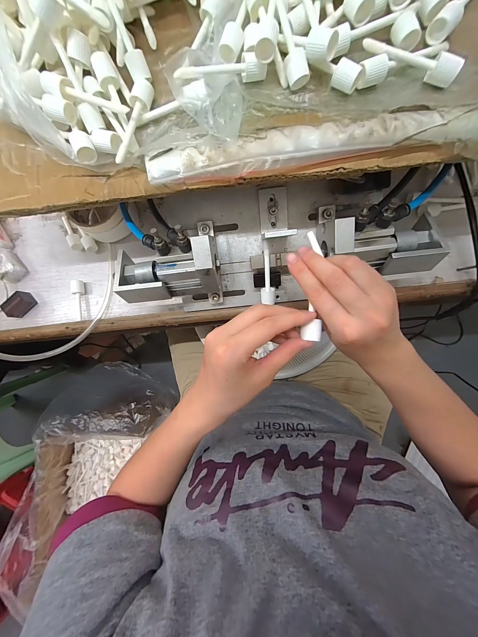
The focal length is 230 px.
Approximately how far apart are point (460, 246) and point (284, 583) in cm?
44.7

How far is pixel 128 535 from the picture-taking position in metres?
0.21

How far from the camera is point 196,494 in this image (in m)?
0.21

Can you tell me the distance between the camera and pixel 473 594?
0.14 metres

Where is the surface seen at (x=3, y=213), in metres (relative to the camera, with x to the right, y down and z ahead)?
(-0.256, -0.115, 0.248)

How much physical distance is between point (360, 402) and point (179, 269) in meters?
0.42

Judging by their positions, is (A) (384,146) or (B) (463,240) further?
(B) (463,240)

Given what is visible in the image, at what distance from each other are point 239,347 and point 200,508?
0.479 feet

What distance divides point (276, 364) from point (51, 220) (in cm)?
44.1

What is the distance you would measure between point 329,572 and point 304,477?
5.8cm

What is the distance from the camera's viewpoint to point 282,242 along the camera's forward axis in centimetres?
31.9

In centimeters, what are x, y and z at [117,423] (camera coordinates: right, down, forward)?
(-31.9, 27.4, 61.2)

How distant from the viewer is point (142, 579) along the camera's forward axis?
187 mm

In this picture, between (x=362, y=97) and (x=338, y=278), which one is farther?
(x=362, y=97)

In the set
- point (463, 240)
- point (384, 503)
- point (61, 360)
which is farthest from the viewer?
point (61, 360)

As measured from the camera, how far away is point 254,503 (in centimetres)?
19.9

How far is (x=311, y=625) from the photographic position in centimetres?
14.1

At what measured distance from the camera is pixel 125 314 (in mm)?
372

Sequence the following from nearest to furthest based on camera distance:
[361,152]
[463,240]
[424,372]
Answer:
[361,152] < [424,372] < [463,240]

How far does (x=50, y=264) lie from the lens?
386mm

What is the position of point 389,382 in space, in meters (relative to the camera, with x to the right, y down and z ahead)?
(0.151, 0.064, 0.239)

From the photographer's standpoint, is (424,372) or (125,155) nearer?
(125,155)

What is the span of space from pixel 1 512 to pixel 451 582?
1709 millimetres
